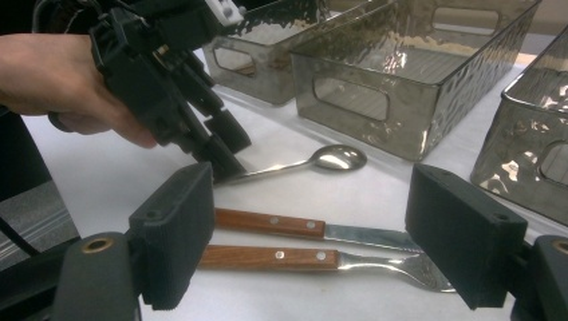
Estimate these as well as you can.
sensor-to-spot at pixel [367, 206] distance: 23 cm
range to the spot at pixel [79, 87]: 19 cm
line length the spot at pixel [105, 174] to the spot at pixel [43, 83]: 13 cm
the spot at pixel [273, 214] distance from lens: 22 cm
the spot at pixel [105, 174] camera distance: 30 cm
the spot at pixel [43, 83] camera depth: 19 cm
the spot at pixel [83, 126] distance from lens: 22 cm
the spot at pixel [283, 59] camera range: 33 cm
